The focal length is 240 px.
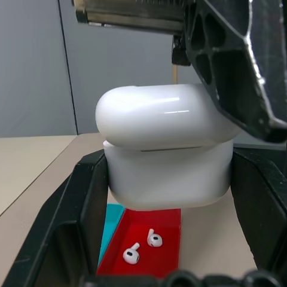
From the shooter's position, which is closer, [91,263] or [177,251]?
[91,263]

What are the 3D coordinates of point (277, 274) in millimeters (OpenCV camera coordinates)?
(36, 36, 62)

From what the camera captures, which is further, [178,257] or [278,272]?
[178,257]

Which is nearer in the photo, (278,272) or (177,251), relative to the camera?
(278,272)

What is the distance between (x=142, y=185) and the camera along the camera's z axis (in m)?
0.088

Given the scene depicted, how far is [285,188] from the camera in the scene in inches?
2.48

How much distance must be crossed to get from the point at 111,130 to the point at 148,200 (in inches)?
1.28

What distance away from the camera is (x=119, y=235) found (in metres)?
0.288

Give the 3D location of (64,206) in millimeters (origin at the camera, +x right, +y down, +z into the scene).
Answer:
(-21, 17, 63)

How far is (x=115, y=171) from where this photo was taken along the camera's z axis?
88 millimetres

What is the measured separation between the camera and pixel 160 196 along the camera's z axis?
0.293 feet

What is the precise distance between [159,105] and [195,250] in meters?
0.258

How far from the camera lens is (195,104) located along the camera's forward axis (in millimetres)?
71

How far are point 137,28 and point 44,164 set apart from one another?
1.867 ft

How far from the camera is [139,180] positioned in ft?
0.288

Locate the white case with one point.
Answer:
(165,140)

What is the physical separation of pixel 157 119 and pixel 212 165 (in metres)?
0.029

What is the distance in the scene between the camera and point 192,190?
3.47 inches
